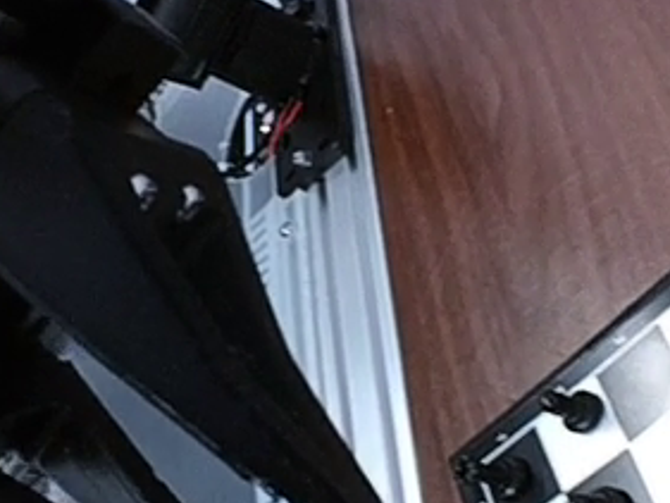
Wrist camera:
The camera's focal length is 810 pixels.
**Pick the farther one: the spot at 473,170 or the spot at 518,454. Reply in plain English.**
When the spot at 473,170 and the spot at 518,454 are compared by camera distance, the farther is the spot at 473,170.

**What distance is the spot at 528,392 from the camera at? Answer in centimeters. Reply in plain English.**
Measured from the camera, the spot at 528,392 is 30.4cm away.

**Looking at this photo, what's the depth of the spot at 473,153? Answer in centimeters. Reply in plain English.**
The depth of the spot at 473,153 is 40.4cm.

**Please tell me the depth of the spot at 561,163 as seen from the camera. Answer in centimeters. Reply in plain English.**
From where the picture was taken, the spot at 561,163 is about 35.3cm away.

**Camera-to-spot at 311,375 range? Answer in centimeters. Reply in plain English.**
The range from the camera to the spot at 311,375 is 45.4cm.

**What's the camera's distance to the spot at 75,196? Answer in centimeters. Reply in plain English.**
The camera is separated from the spot at 75,196 by 10.1cm.

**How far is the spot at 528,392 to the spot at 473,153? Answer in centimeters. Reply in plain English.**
The actual distance between the spot at 528,392 and the spot at 473,153 is close to 14.4cm.

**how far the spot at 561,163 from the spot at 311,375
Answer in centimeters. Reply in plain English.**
The spot at 561,163 and the spot at 311,375 are 18.8cm apart.

